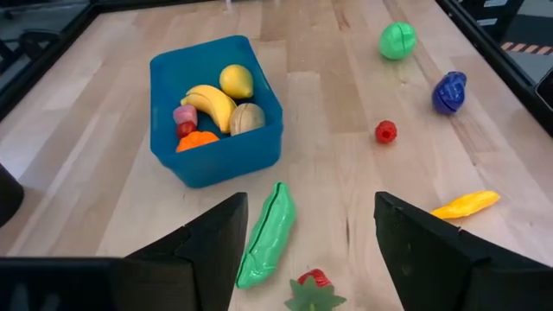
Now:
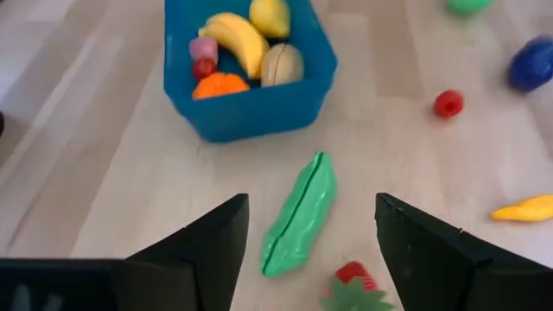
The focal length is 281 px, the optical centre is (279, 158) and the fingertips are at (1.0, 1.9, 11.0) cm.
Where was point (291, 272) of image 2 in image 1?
[261, 282]
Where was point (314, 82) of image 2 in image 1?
[270, 127]
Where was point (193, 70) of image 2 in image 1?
[177, 132]
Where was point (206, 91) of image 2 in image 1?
[185, 145]
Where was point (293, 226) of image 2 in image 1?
[259, 244]
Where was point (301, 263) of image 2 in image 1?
[269, 273]
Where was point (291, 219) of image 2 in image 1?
[257, 239]
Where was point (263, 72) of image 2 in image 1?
[231, 126]
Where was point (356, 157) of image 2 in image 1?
[314, 185]
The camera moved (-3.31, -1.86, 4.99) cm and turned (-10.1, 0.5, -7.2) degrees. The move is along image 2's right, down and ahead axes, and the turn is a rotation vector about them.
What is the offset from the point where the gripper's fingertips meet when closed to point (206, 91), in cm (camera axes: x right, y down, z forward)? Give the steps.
In image 1: (185, 145)
Lens distortion: small
Without the rotation = (185, 145) rotated by (10.1, -0.5, 7.2) degrees = (185, 82)
Disparity in x = 185 − 206 = -21 px
Pixels from centre = 185 − 279 = -94 px
Depth = (focal length × move right − pixels from centre × move ahead) ÷ disparity = (281 × (-3.31) − (-94) × 4.99) ÷ (-21) = (-930.11 − (-469.06)) ÷ (-21) = -461.05 ÷ (-21) = 22.0 cm
Right of the camera = (x − centre x) × depth ÷ focal length = (206 − 279) × 22.0 ÷ 281 = -5.7 cm
Down from the camera = (y − centre y) × depth ÷ focal length = (91 − 158) × 22.0 ÷ 281 = -5.2 cm
From the fingertips = (right, down, depth) − fingertips = (-5.7, -5.2, 22.0) − (1.0, 1.9, 11.0) = (-6.7, -7.1, 11.0) cm
Is that point where the fingertips would close? no
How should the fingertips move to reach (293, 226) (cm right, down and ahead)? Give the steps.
In image 1: (259, 244)
Lens distortion: small
Without the rotation = (259, 244) rotated by (10.1, -0.5, 7.2) degrees = (250, 189)
Disparity in x = 250 − 293 = -43 px
Pixels from centre = 250 − 279 = -29 px
Depth = (focal length × move right − pixels from centre × move ahead) ÷ disparity = (281 × (-3.31) − (-29) × 4.99) ÷ (-43) = (-930.11 − (-144.71)) ÷ (-43) = -785.4 ÷ (-43) = 18.3 cm
Right of the camera = (x − centre x) × depth ÷ focal length = (293 − 279) × 18.3 ÷ 281 = 0.9 cm
Down from the camera = (y − centre y) × depth ÷ focal length = (226 − 158) × 18.3 ÷ 281 = 4.4 cm
From the fingertips = (right, down, depth) − fingertips = (0.9, 4.4, 18.3) − (1.0, 1.9, 11.0) = (-0.1, 2.5, 7.3) cm
Is that point where the fingertips would close? no
